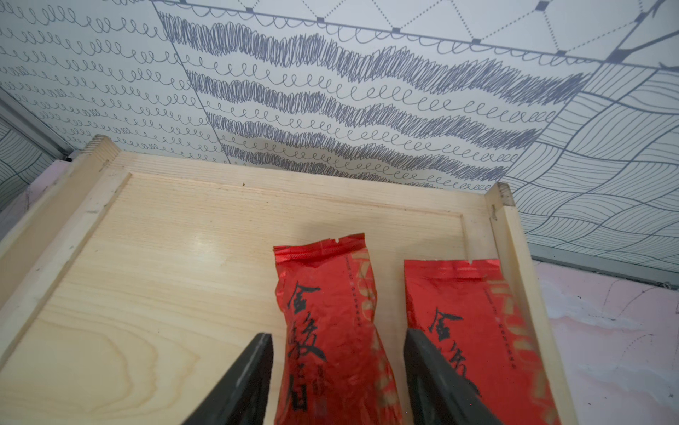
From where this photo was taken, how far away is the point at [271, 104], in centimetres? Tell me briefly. The camera sees the point at [271, 104] at a depth of 29.8 cm.
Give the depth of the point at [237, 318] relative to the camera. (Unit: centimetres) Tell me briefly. The point at [237, 318] lies at roughly 13.7 cm from the camera.
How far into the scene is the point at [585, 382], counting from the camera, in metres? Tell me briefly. From the lens, the point at [585, 382] is about 0.303 m away.
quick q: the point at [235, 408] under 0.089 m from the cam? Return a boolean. true
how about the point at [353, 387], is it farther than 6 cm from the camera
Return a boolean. true
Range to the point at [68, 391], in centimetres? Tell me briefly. The point at [68, 391] has a depth from the camera of 11.9 cm.
